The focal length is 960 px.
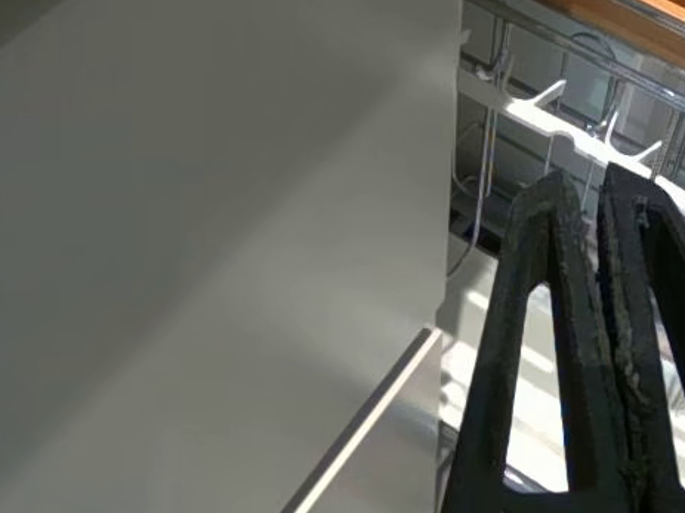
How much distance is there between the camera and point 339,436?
0.507 m

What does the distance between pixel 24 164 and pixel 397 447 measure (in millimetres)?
408

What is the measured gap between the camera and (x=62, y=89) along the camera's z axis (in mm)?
213

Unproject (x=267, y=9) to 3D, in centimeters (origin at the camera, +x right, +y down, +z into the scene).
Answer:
(-1.9, -6.5, 25.8)

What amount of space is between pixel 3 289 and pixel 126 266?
1.59 inches

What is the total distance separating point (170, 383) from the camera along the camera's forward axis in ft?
1.043

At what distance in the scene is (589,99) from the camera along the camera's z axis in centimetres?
53.2

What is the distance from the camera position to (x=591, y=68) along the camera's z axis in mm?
527

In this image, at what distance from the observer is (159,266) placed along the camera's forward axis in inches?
11.03

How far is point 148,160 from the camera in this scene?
252mm

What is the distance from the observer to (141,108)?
23.7 centimetres

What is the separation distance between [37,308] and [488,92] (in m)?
0.346

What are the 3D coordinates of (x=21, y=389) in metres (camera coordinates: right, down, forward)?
(-0.078, 0.033, 0.256)

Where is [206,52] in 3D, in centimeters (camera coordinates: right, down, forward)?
(-3.3, -5.1, 24.8)

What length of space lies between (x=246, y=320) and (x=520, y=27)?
0.931 ft

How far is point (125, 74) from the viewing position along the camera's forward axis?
8.93 inches

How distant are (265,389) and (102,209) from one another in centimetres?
15.4
